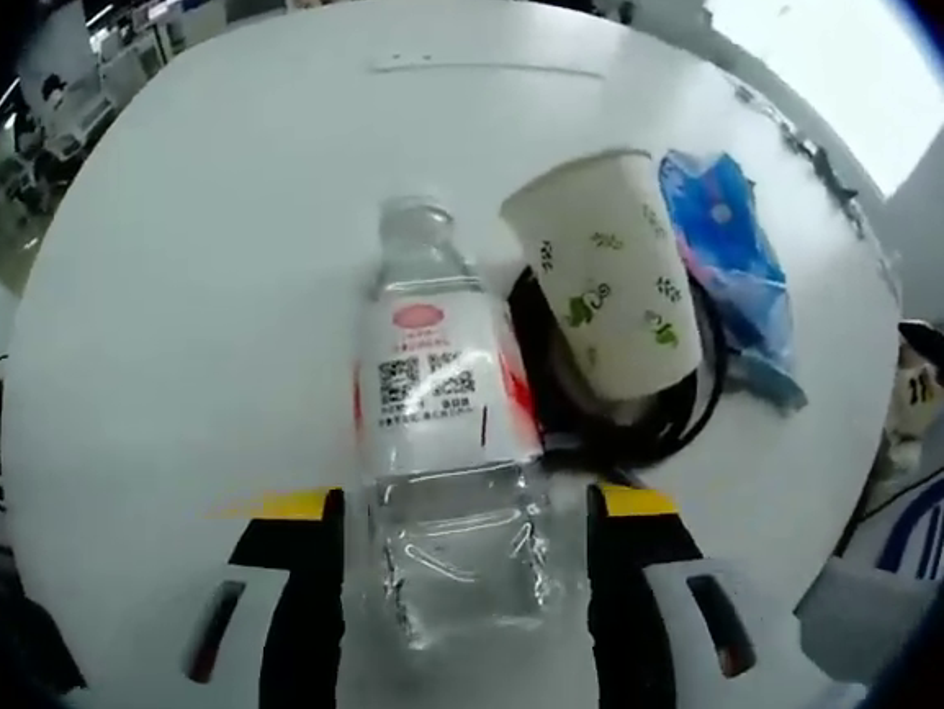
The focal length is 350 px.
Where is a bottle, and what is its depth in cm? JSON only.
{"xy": [444, 406], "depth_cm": 8.9}
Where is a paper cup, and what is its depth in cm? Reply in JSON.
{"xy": [589, 221], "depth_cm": 9.7}
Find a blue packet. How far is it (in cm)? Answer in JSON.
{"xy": [727, 251], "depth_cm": 15.7}
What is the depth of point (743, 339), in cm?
14.5
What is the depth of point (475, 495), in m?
0.08
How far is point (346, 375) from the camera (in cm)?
14.4
